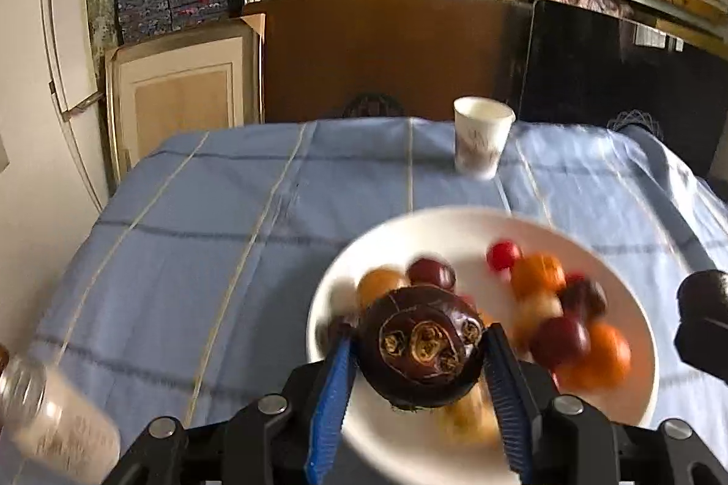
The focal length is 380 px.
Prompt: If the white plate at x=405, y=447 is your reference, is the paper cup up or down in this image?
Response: up

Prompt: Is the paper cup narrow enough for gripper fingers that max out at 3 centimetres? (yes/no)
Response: no

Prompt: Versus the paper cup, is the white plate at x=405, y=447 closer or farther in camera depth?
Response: closer

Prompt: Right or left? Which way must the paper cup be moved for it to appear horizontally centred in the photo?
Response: left

